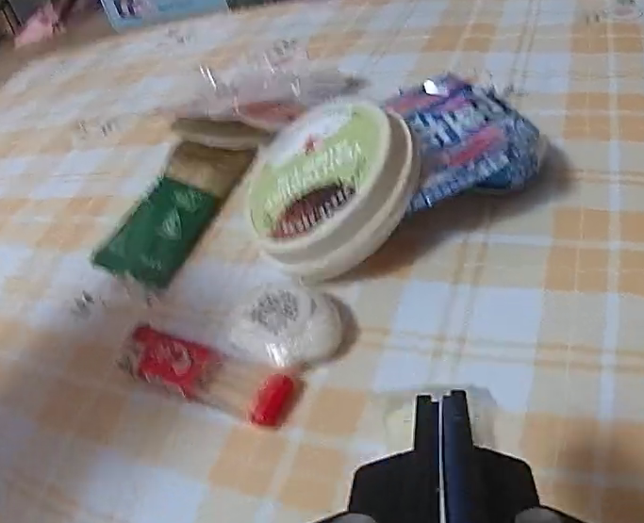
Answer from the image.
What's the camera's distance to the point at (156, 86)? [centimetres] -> 48.2
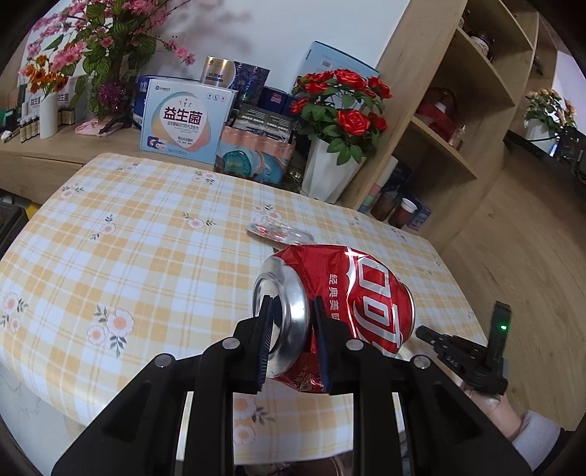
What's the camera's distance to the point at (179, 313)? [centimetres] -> 25.6
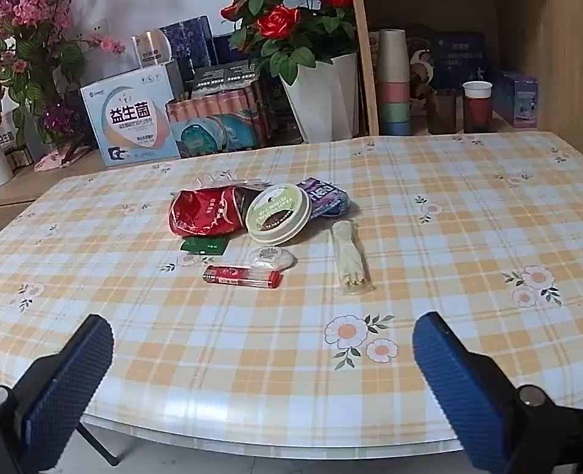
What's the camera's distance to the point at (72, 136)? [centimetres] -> 108.3
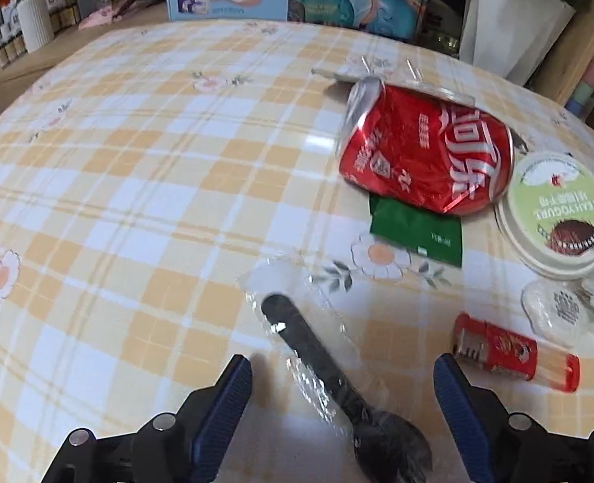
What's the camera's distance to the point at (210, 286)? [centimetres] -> 14.6
